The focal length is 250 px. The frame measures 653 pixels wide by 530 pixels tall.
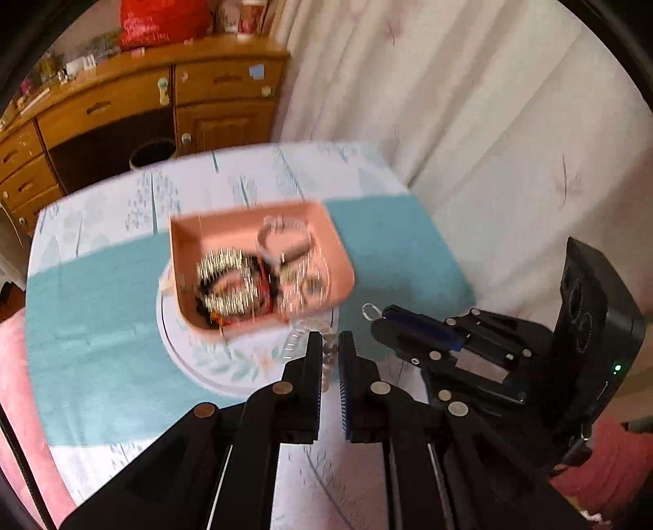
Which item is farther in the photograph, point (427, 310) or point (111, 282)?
point (427, 310)

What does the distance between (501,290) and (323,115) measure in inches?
20.30

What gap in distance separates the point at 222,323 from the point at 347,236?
0.201 m

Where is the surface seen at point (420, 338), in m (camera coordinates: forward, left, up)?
(0.151, -0.062, -0.040)

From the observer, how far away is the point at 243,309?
22.9cm

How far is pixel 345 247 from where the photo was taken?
0.329 meters

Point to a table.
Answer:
[102, 326]

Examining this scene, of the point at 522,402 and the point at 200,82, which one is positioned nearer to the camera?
the point at 522,402

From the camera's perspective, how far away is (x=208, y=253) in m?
0.266

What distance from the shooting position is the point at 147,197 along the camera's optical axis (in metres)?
0.271

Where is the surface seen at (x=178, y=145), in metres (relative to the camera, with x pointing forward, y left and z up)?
(0.663, 0.496, 0.444)

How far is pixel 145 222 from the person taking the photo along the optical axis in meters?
0.256

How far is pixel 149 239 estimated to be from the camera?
9.83 inches

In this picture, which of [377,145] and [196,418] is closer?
[196,418]

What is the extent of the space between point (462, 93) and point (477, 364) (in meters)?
0.426

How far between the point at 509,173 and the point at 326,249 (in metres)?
0.285

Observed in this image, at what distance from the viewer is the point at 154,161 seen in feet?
2.675

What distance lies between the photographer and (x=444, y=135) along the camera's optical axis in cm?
35.4
